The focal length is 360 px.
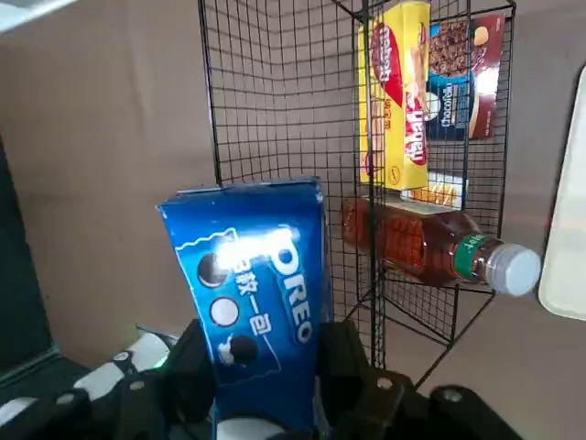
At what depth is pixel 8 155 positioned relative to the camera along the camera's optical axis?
130.6cm

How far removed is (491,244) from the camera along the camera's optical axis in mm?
297

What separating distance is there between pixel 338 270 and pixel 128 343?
86.8 centimetres

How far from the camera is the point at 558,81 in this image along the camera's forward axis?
48.9 cm

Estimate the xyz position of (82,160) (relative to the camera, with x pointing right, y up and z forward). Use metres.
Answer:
(-0.656, 0.194, 1.082)

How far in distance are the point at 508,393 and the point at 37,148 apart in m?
1.493

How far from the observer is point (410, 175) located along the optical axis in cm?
40.5

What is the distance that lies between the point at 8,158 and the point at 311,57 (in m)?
1.283

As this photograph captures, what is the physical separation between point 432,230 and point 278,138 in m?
0.461

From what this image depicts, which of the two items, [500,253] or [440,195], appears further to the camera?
[440,195]

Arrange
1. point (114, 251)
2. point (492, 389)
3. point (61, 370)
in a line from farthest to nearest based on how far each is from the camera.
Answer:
point (61, 370)
point (114, 251)
point (492, 389)

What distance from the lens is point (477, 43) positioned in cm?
47.4

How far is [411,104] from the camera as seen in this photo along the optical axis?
1.264 feet

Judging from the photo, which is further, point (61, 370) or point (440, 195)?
point (61, 370)

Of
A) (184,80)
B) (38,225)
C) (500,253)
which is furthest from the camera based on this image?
(38,225)

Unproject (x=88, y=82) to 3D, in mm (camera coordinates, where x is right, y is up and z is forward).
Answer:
(-580, 396, 982)

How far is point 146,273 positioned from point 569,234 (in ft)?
3.343

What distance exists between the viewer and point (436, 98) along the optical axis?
51.4 cm

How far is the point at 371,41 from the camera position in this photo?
42.1 centimetres

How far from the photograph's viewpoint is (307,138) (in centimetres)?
69.7

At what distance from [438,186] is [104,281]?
1.097 m

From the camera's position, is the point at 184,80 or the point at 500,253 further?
the point at 184,80

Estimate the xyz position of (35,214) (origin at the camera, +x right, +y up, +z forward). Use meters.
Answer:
(-0.976, 0.033, 1.314)
